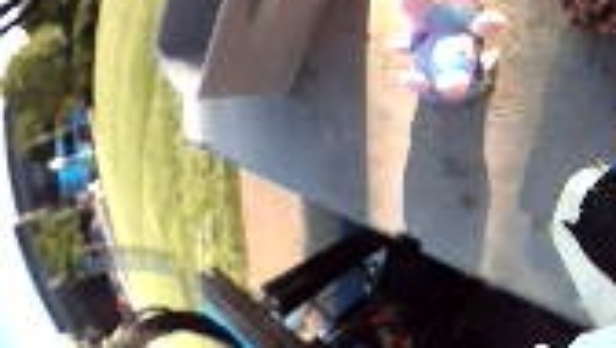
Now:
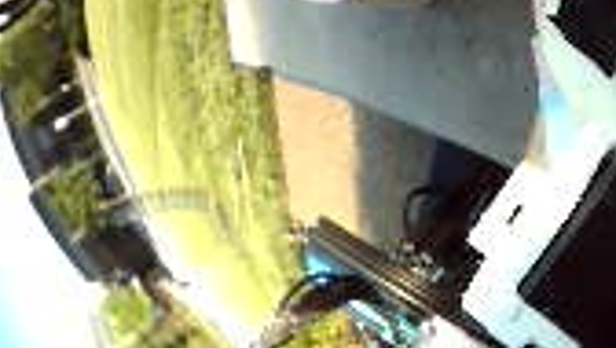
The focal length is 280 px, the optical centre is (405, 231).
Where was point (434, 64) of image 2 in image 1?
[298, 139]
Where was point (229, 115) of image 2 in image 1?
[202, 187]
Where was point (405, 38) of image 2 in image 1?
[279, 120]
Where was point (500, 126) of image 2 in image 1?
[346, 187]
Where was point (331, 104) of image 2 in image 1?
[284, 183]
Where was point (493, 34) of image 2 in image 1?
[329, 110]
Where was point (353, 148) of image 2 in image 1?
[302, 225]
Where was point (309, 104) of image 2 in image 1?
[267, 183]
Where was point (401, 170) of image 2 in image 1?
hidden
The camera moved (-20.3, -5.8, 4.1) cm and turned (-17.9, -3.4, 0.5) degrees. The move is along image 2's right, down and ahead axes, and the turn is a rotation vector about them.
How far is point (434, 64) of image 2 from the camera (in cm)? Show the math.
Same point in image 1: (298, 139)
Lens distortion: too large to triangulate
Estimated depth ≈ 35.4 cm
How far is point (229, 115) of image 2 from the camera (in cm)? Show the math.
Same point in image 1: (202, 187)
Lens distortion: too large to triangulate
Estimated depth ≈ 168.4 cm
